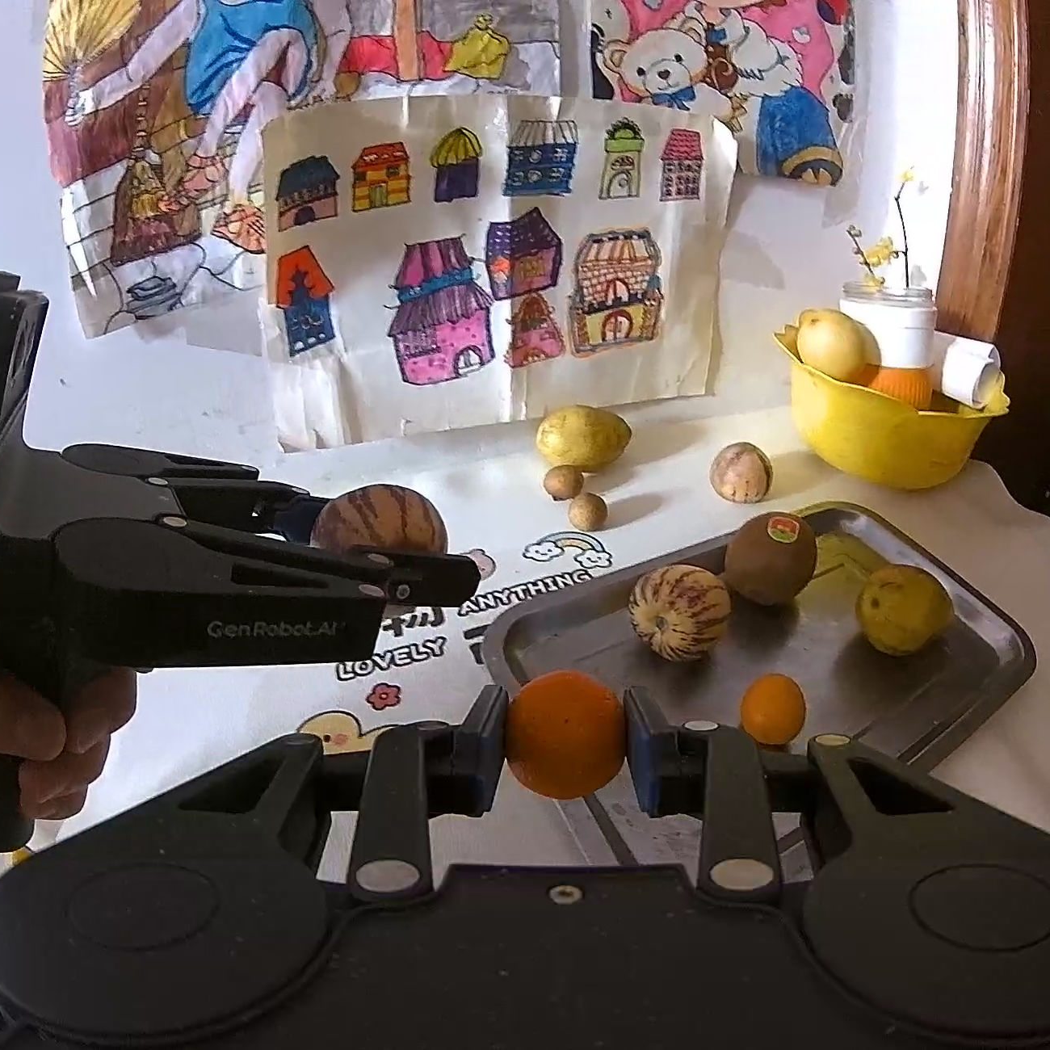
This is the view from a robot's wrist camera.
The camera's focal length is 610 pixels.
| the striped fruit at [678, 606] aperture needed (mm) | 52 |
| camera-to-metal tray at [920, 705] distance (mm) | 290 |
